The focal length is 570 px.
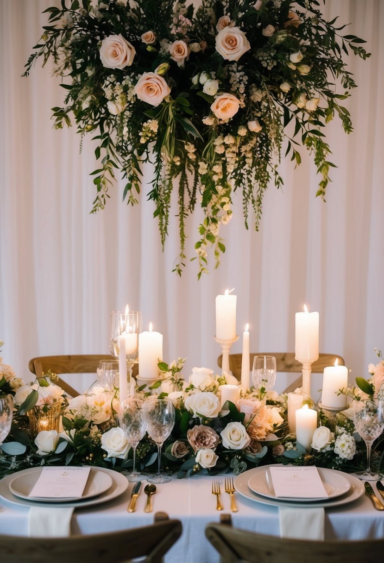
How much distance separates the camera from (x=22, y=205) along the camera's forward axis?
3.61 metres

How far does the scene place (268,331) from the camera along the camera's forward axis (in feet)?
12.2

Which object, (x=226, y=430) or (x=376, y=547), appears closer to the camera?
(x=376, y=547)

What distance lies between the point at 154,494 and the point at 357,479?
532mm

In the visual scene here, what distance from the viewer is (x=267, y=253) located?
3.71m

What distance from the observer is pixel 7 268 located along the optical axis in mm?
3568

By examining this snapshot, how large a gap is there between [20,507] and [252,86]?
4.40ft

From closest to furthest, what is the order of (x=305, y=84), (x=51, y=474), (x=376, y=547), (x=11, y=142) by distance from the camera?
(x=376, y=547) → (x=51, y=474) → (x=305, y=84) → (x=11, y=142)

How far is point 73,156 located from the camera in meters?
3.61

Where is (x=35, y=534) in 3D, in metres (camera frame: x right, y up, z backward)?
(-0.35, -0.57, -1.28)

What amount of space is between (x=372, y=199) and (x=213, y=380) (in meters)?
2.31

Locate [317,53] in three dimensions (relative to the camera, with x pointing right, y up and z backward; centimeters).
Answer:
(38, 69, -172)

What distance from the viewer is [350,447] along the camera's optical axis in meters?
1.58

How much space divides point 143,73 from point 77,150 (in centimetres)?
210

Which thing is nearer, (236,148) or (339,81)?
(236,148)

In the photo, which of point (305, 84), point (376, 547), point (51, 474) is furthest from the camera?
point (305, 84)

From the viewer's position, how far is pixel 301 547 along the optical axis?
3.30ft

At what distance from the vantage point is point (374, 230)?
3674 millimetres

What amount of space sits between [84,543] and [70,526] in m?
0.32

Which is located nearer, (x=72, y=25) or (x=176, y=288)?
(x=72, y=25)

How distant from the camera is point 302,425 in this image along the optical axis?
1.64 m

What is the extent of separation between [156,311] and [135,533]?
262cm

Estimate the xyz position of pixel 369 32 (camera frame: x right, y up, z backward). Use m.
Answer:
(1.12, 1.57, -3.60)
